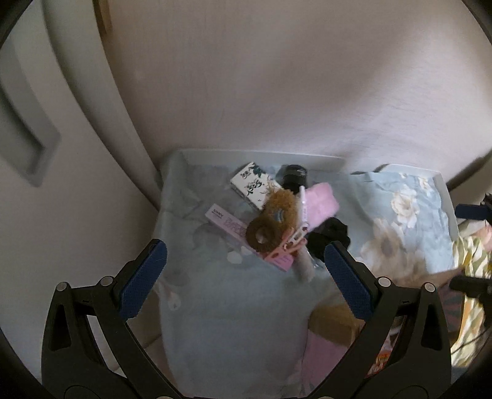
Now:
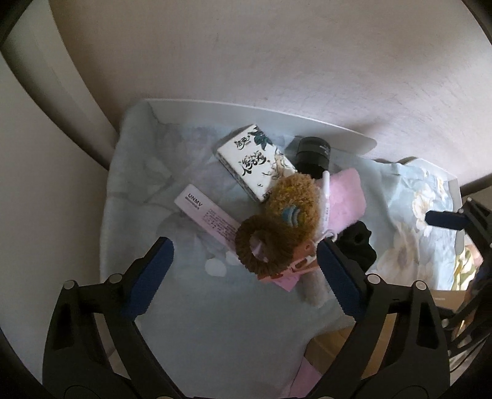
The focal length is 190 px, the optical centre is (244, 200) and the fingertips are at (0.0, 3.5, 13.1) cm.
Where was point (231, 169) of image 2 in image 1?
[239, 192]
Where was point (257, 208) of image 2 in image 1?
[258, 214]
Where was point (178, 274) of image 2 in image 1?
[207, 264]
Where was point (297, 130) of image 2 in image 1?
[283, 161]
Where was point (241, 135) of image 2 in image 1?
[244, 169]
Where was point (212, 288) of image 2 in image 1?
[232, 272]
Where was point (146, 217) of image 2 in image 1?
[185, 227]
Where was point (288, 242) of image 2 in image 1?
[278, 231]
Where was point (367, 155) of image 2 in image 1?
[342, 171]
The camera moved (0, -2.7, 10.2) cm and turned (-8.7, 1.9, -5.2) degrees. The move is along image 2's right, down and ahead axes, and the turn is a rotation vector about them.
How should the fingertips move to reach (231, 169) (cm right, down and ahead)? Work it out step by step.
In image 1: (239, 192)
Lens distortion: small
Without the rotation = (239, 192) rotated by (8.7, -1.9, 5.2) degrees = (235, 162)
Disparity in y = 162 - 169 = -7 px, too small to triangulate
Depth: about 19.8 cm
Right of the camera = (x - centre x) * depth / focal length = (231 - 244) * 19.8 / 190 = -1.4 cm
Down from the camera = (y - centre y) * depth / focal length = (169 - 200) * 19.8 / 190 = -3.2 cm
From the fingertips = (right, down, depth) - fingertips = (-1.4, -3.2, 19.8) - (0.0, 3.5, 13.1) = (-1.4, -6.7, 6.7) cm
Between the fingers? no
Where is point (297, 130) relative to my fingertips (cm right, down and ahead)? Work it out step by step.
In image 1: (283, 161)
Lens distortion: too large to triangulate
Depth: about 21.8 cm
Right of the camera: about 6.6 cm
Down from the camera: about -8.8 cm
From the fingertips = (right, down, depth) - fingertips = (6.6, -8.8, 21.8) - (0.0, 3.5, 13.1) = (6.6, -12.3, 8.7) cm
Between the fingers? no
